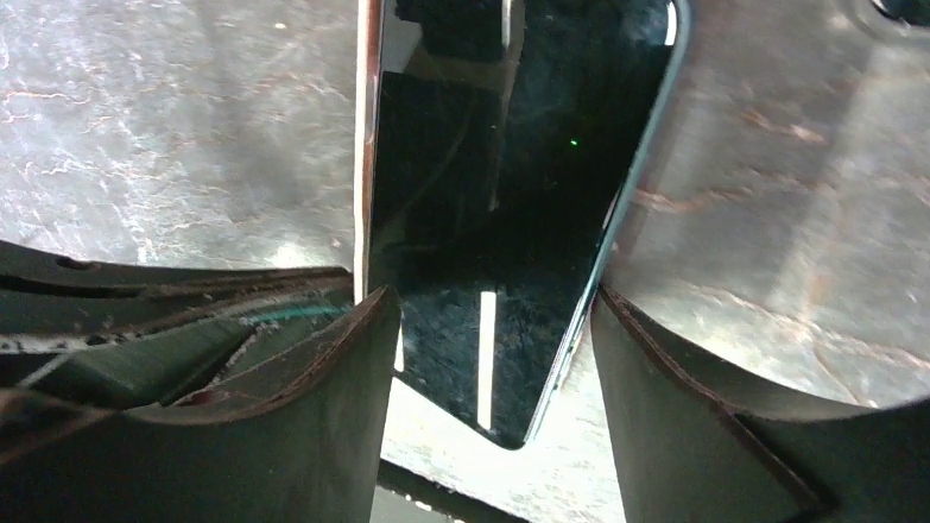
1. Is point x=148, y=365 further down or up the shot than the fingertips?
Down.
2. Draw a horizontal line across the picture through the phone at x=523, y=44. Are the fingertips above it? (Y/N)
N.
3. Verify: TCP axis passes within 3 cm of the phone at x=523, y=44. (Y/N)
N.
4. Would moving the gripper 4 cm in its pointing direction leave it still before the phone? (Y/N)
N.
